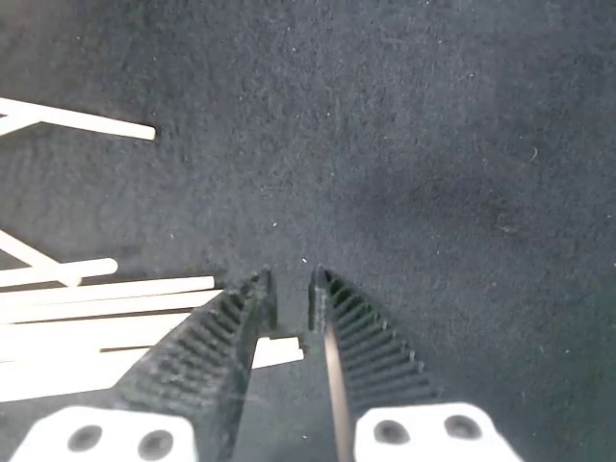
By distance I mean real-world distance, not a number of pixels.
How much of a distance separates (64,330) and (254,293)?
0.110 metres

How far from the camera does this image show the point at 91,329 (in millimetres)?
182

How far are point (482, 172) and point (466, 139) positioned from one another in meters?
0.015

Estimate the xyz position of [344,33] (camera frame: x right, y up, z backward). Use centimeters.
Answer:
(1.6, 7.3, -16.7)

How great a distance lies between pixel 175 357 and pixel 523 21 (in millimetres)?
168

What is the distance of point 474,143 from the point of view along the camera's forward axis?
0.173 metres

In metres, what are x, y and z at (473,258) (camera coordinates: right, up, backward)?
(0.070, -0.014, -0.179)

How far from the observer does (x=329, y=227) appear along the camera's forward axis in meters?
0.178

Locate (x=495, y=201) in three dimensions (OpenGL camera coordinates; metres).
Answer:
(0.077, 0.009, -0.176)

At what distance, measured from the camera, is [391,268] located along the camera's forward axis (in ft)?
0.590

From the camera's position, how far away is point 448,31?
0.166 m

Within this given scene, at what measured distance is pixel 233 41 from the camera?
16.7 centimetres

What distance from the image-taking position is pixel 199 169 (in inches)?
6.86

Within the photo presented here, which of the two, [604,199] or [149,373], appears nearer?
[149,373]

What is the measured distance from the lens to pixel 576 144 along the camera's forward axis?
17.2 cm

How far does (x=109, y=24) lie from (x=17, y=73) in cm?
4.1

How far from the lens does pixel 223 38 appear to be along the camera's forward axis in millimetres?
167

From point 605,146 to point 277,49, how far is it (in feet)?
0.440

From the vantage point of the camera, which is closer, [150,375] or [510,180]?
[150,375]

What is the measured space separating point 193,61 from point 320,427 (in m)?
0.160
